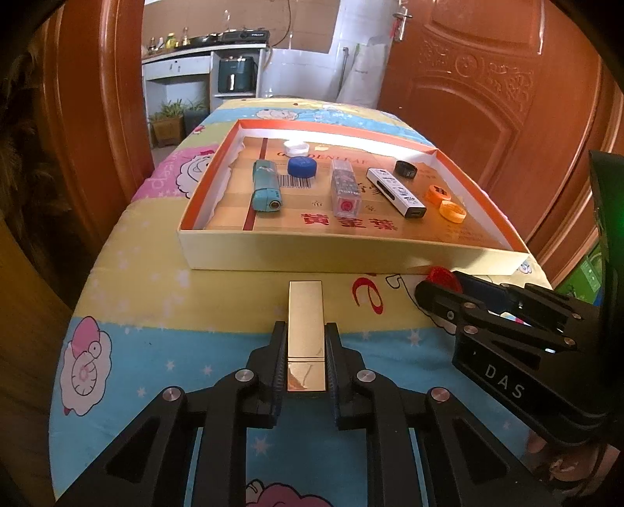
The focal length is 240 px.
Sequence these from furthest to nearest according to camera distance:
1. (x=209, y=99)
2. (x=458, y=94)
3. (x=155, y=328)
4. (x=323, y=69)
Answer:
(x=323, y=69)
(x=209, y=99)
(x=458, y=94)
(x=155, y=328)

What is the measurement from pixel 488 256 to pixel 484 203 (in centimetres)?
11.5

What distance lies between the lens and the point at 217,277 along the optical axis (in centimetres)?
14.3

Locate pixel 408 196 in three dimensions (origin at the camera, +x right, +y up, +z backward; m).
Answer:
(0.096, 0.067, -0.211)

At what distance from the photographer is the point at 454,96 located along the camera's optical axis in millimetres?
522

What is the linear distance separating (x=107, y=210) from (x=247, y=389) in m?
0.217

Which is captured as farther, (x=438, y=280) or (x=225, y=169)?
(x=225, y=169)

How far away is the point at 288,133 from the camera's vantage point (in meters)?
0.287

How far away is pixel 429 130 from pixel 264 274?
0.862 m

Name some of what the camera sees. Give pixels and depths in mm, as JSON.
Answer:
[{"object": "counter", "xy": [155, 296], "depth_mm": 127}, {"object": "shiny gold rectangular metal lighter", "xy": [306, 316], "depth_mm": 118}, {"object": "blue plastic bottle cap", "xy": [302, 166], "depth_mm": 224}, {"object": "white plastic cap", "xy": [296, 148], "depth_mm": 256}, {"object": "teal tube-shaped lighter", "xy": [266, 186], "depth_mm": 183}]

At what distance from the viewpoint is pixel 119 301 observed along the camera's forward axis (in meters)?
0.118

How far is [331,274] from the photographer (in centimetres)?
15.6

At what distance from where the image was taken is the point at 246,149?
0.868 feet

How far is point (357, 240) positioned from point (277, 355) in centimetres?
7.8

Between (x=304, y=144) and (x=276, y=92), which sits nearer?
(x=304, y=144)

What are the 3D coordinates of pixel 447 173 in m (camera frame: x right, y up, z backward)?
(0.201, 0.135, -0.287)

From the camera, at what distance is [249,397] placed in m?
0.071

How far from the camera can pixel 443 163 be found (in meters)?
0.295
